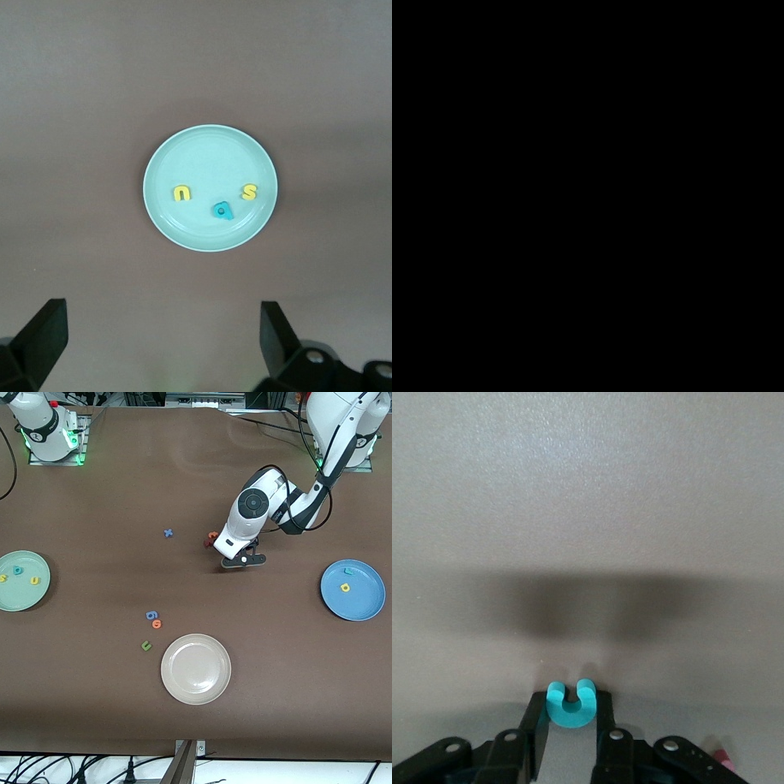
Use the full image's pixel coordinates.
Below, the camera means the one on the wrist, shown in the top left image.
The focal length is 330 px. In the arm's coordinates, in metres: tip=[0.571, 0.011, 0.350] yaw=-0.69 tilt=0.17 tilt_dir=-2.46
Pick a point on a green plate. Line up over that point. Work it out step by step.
Green plate: pixel (204, 152)
Where the gripper would land: (186, 162)
Offset right in the picture: about 0.028 m
Offset up in the picture: about 0.014 m
Picture right, in the arm's axes = (cos(yaw), sin(yaw)) = (cos(-0.69), sin(-0.69)) = (0.771, -0.637)
Picture up, in the arm's axes = (-sin(yaw), cos(yaw)) = (0.637, 0.771)
Move = offset right * picture right + offset up * picture up = 0.028 * (0.771, -0.637) + 0.014 * (0.637, 0.771) = (0.031, -0.007) m
Target = tip + move = (0.571, 0.011) + (0.031, -0.007) = (0.602, 0.004) m
Length of the move = sqrt(0.031^2 + (-0.007)^2) = 0.032 m
Lined up already (within 0.02 m)? 0.032 >= 0.02, so no
